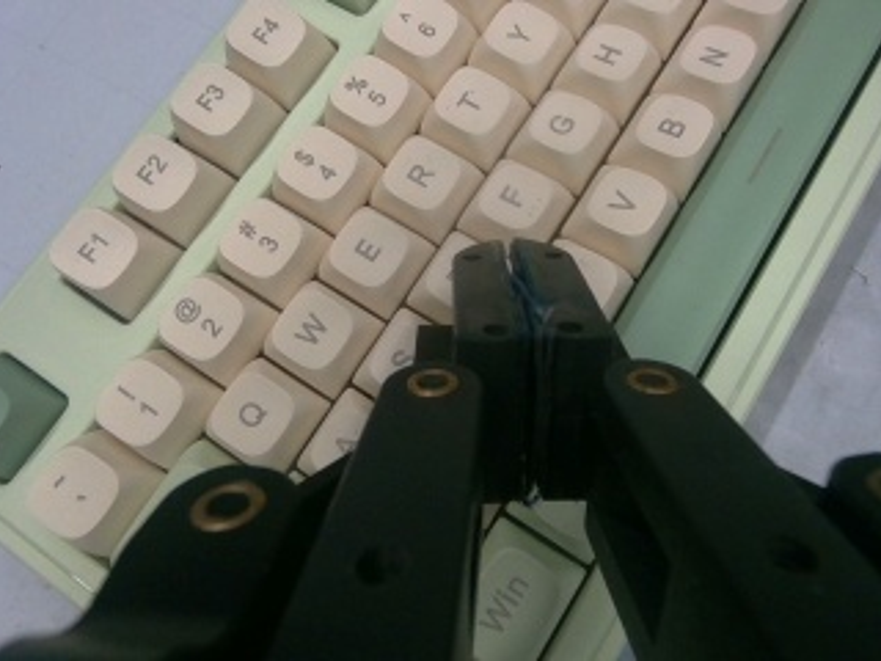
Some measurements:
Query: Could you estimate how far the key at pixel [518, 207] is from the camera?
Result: Roughly 11.6 centimetres
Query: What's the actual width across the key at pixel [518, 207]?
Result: Roughly 1.7 centimetres
